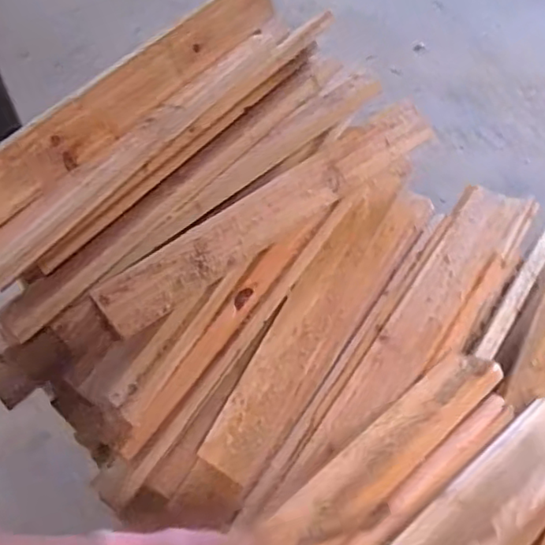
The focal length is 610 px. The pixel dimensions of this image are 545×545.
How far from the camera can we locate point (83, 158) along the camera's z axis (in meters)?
0.663

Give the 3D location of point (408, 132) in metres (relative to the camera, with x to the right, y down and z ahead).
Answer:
(0.177, -0.182, 0.796)

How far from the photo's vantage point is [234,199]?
2.399 feet

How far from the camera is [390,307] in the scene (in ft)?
2.408

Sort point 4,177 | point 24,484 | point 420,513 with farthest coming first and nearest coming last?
point 24,484, point 4,177, point 420,513

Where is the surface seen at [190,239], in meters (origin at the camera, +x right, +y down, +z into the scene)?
(-0.092, -0.037, 0.679)

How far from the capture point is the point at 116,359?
661mm

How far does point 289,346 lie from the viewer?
2.318 ft

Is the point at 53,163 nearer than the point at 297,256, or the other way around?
the point at 53,163

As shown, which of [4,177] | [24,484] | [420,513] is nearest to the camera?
[420,513]

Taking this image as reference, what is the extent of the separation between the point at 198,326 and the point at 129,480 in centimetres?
17.9

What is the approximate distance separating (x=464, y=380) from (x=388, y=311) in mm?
130

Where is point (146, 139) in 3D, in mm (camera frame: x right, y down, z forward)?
(-139, -147, 667)

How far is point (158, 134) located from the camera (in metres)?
0.671

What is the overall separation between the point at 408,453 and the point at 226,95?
0.444 metres

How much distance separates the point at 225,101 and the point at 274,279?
220 mm

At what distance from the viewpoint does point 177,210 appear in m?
0.715

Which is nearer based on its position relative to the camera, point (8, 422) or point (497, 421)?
point (497, 421)

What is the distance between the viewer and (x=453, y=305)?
71.9 cm

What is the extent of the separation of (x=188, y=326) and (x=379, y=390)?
0.728 ft

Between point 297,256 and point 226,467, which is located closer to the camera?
point 226,467

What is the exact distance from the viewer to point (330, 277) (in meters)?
0.758

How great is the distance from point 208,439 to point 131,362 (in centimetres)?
11.8
